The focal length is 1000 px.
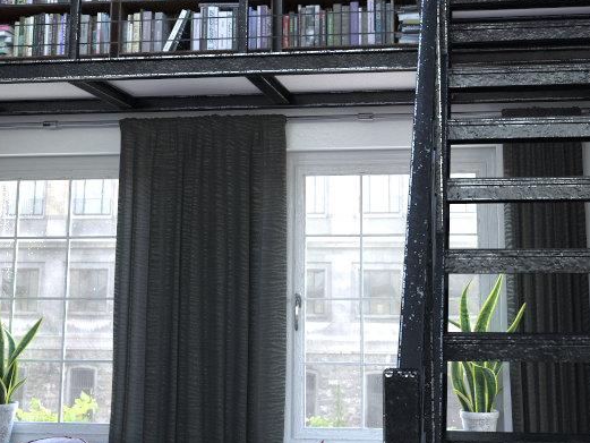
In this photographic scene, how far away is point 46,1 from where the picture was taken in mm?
5553

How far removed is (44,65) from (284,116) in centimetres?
132

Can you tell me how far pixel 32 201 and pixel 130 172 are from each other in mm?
725

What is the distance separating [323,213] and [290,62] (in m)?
1.23

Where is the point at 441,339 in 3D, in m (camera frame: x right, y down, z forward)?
(0.28, 0.23, 1.97)

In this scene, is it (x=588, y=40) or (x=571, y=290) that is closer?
(x=588, y=40)

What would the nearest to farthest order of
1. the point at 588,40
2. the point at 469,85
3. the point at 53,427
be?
1. the point at 469,85
2. the point at 588,40
3. the point at 53,427

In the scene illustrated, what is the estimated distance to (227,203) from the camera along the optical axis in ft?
17.9

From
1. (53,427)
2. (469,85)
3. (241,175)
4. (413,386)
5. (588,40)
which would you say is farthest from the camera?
(53,427)

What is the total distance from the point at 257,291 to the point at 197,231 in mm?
454

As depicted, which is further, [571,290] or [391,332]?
[391,332]

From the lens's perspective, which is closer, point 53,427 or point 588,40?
point 588,40

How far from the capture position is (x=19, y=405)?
5.85 meters

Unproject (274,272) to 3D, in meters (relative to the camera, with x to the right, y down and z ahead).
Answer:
(-0.11, 0.26, 5.38)

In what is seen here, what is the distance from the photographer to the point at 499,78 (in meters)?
2.77

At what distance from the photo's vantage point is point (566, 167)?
515cm

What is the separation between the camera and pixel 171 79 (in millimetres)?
5140

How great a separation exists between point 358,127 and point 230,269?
1025 millimetres

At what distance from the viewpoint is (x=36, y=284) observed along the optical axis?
231 inches

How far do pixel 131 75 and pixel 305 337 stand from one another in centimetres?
177

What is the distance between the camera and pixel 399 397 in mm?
1189

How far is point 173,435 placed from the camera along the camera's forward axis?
5394mm

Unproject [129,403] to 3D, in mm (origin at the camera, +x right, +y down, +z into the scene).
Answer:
(-860, 941, 5438)
